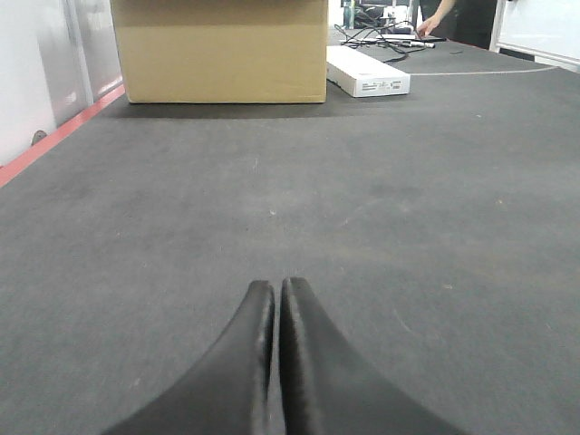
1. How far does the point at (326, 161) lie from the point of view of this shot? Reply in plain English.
Measured from the camera, the point at (326, 161) is 68.2 cm away.
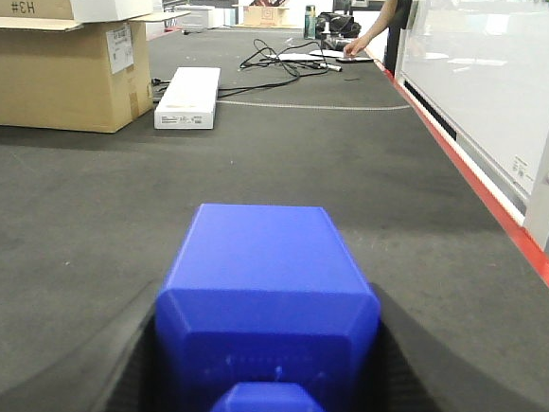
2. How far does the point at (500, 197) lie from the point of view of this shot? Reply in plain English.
Measured from the camera, the point at (500, 197) is 82.9 cm away.
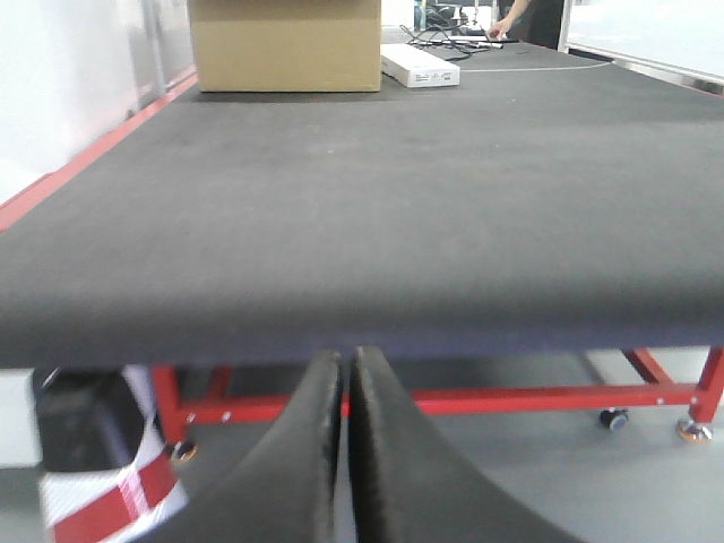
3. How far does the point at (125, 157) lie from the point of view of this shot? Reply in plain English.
Measured from the camera, the point at (125, 157) is 77.6 cm away.
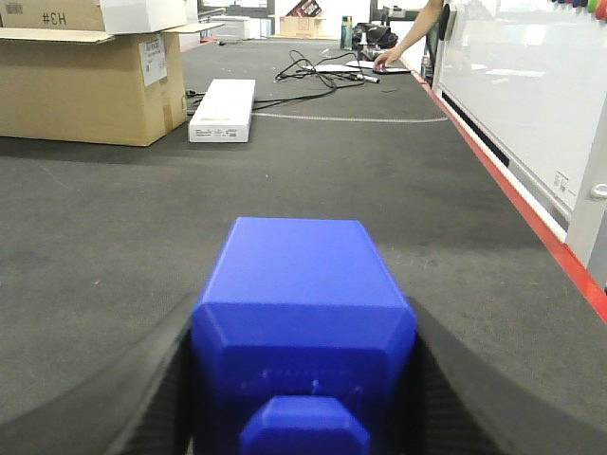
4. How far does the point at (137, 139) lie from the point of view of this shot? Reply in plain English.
Measured from the camera, the point at (137, 139) is 108.1 cm away.
